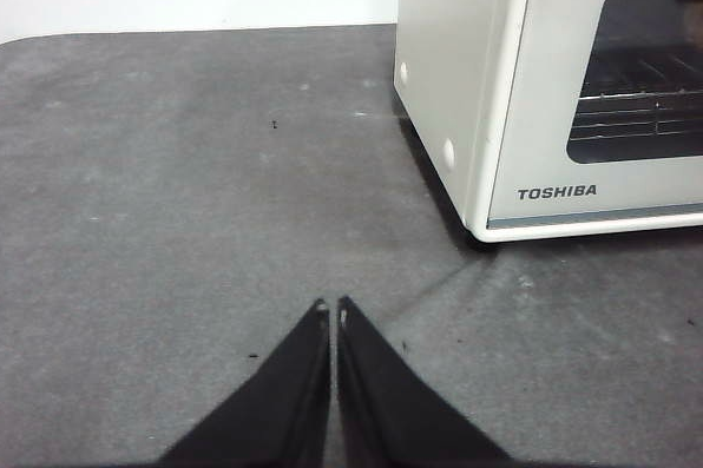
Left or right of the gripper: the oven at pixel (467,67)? right
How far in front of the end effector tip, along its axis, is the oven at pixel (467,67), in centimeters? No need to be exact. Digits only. 16
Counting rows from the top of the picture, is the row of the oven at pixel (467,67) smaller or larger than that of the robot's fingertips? smaller
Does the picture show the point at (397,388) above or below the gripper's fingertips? below
